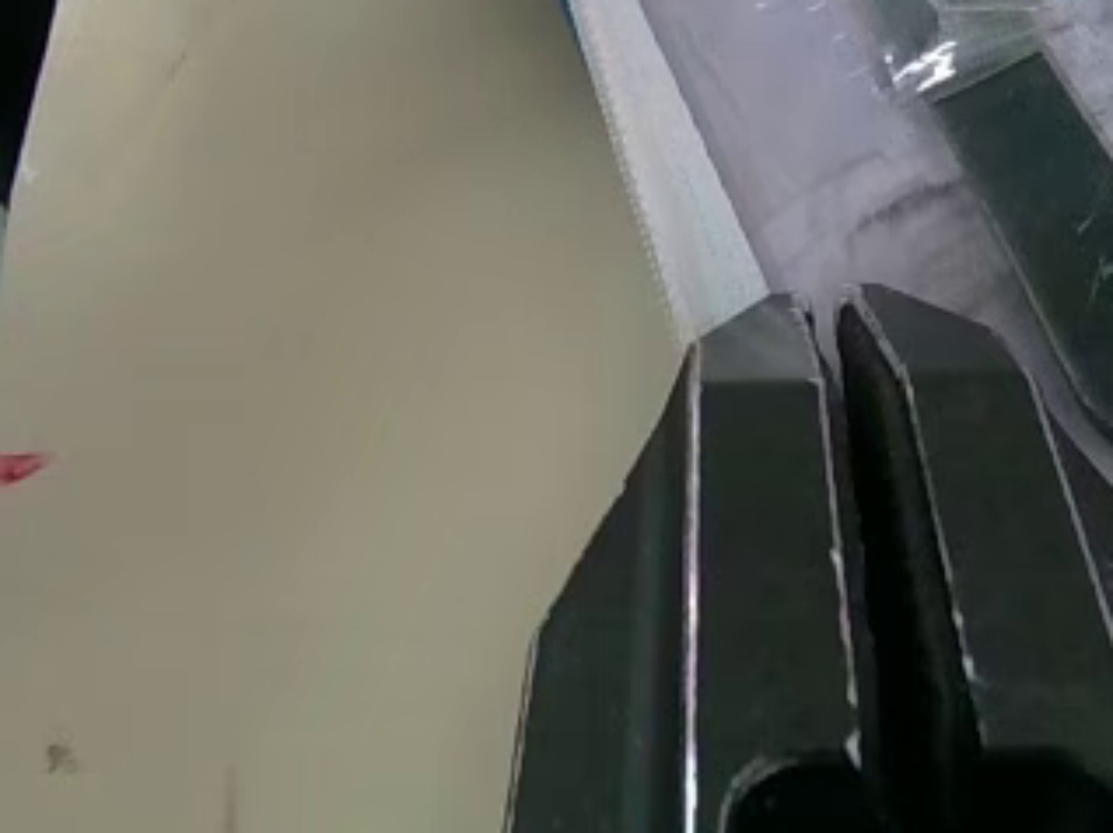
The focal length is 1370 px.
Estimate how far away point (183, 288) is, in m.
0.17
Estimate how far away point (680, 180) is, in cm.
12.1
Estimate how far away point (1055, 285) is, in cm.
10.7
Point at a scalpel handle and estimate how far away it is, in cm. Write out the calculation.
Location: (992, 99)
Edges: (891, 79), (1024, 2)
Size in pixels = sqrt((1024 - 891)^2 + (79 - 2)^2) = 154 px
True size: about 1.4 cm
Depth = focal length * true size / size in pixels = 1370 * 1.4 / 154 = 12.5 cm
